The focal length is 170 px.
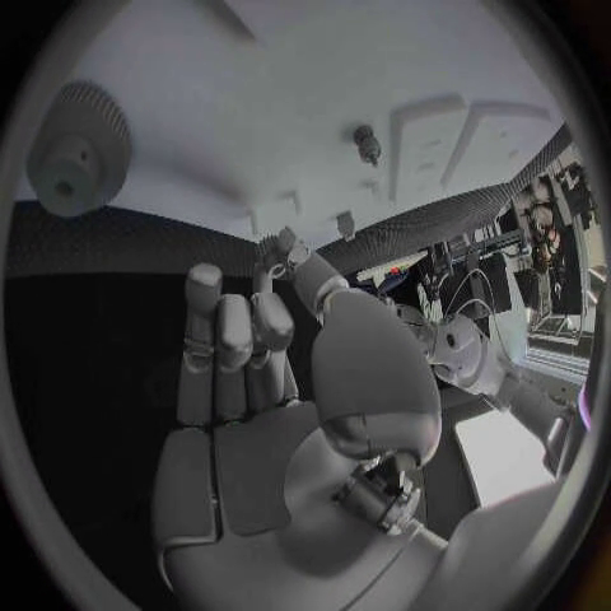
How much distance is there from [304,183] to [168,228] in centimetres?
12.5

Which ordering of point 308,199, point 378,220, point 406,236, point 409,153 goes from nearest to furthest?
point 409,153
point 308,199
point 378,220
point 406,236

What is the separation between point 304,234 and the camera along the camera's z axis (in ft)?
0.721

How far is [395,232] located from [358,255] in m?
0.121

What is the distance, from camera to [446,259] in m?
0.851

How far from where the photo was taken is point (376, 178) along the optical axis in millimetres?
132

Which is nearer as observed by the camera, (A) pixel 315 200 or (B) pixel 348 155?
(B) pixel 348 155

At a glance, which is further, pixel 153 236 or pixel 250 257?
pixel 250 257

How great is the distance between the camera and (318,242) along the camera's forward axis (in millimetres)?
259

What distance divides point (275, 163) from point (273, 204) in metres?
0.044

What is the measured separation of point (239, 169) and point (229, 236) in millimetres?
91

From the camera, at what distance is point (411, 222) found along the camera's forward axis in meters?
0.264

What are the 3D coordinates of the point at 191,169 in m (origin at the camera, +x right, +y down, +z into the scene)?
(-0.065, -0.065, 0.078)

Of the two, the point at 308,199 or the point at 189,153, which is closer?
the point at 189,153

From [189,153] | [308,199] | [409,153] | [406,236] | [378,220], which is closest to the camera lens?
[189,153]

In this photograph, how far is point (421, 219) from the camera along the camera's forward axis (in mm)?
259

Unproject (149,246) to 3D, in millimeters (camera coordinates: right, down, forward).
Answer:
(-154, -48, 129)

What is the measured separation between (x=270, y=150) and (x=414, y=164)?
11.7 centimetres

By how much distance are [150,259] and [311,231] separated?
0.660 ft

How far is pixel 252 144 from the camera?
0.079m

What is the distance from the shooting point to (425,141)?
0.081 m

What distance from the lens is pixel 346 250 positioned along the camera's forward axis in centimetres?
35.2

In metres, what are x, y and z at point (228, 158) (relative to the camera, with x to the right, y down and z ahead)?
(-0.043, -0.070, 0.082)
